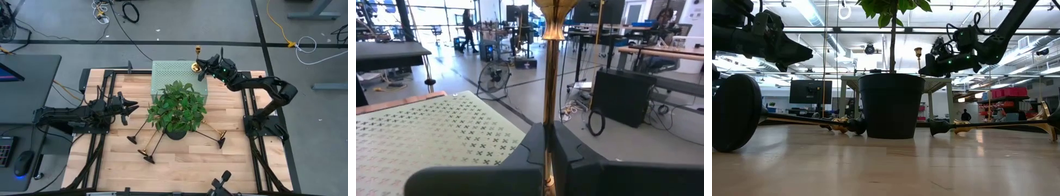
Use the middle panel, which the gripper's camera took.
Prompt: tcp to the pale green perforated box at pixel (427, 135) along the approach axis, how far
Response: 0.093 meters from the fingertips.

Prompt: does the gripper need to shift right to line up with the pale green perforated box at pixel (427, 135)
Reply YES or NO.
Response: NO

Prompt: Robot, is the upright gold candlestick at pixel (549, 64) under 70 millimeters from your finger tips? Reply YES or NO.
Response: YES

